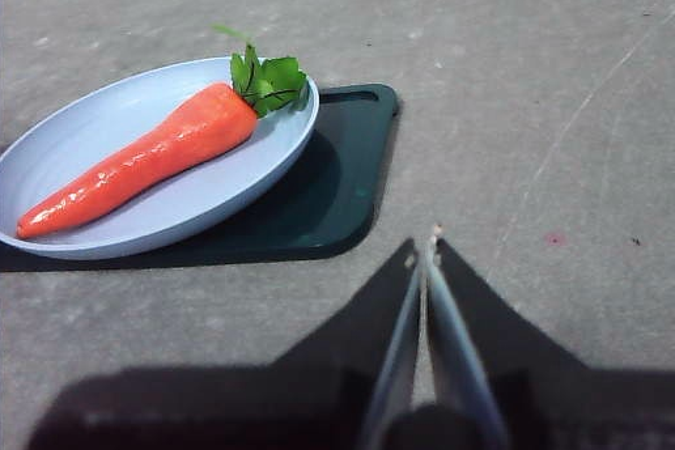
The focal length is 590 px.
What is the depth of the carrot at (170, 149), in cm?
33.3
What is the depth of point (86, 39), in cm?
59.4
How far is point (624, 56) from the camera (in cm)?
41.3
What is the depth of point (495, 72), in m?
0.423
